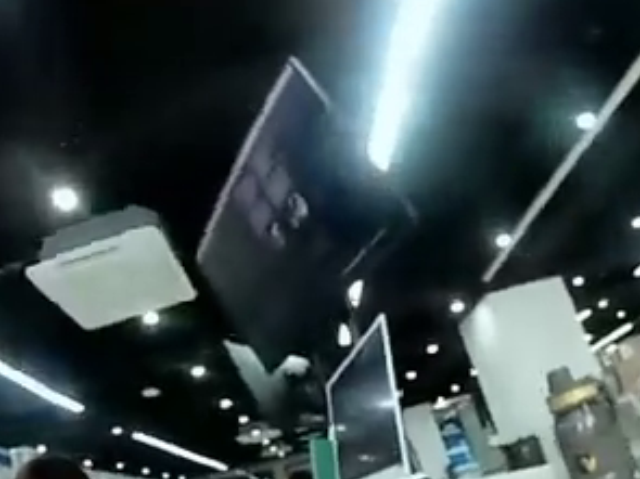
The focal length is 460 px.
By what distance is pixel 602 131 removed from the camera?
120.55 inches

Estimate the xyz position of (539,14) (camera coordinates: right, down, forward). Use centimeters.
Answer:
(114.4, -138.1, 221.6)

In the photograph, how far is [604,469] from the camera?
35.1 centimetres

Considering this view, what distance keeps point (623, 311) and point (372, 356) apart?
203.46 inches

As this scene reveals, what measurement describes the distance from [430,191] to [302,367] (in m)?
2.12

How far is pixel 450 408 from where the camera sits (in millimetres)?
5188

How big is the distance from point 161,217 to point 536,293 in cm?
402.3

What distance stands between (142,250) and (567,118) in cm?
298.6

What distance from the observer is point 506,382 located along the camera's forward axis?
4271 millimetres

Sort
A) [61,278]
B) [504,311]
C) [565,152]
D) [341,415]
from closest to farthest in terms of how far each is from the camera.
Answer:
[341,415]
[61,278]
[565,152]
[504,311]

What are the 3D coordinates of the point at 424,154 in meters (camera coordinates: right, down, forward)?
(0.707, -0.611, 3.149)

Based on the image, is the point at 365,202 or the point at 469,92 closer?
the point at 365,202

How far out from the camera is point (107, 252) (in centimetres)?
261.2

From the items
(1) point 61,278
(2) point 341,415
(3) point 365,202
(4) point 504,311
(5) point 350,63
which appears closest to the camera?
(3) point 365,202

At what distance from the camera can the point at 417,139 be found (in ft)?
9.91

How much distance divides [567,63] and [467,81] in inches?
26.72

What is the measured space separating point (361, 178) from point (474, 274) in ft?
13.49

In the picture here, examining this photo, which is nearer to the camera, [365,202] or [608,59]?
[365,202]

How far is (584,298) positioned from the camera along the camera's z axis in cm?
485.4

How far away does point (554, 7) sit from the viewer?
2169 millimetres

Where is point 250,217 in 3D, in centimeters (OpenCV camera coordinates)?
(-14.1, -4.7, 92.2)

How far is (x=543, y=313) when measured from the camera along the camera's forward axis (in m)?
4.61

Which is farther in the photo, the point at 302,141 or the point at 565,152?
the point at 565,152
